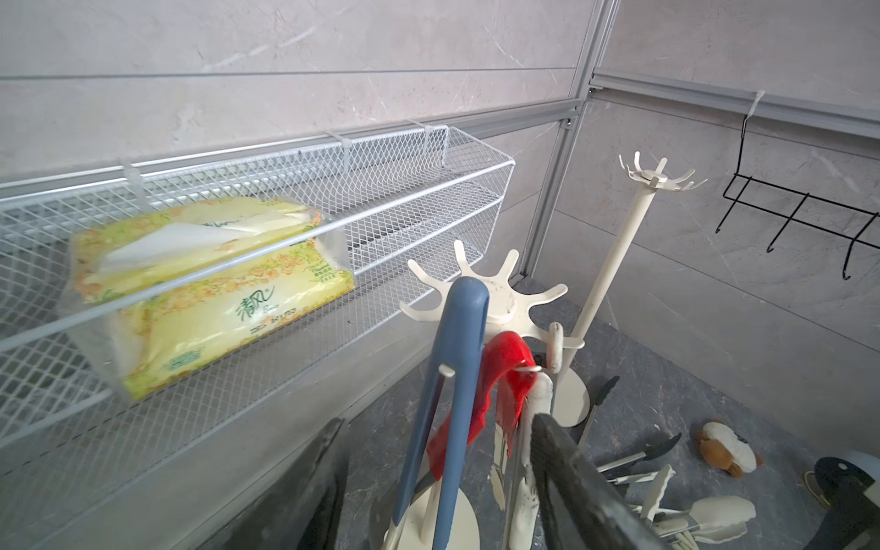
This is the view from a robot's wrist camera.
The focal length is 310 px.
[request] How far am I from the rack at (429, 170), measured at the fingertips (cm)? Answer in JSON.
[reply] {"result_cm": 34.5}
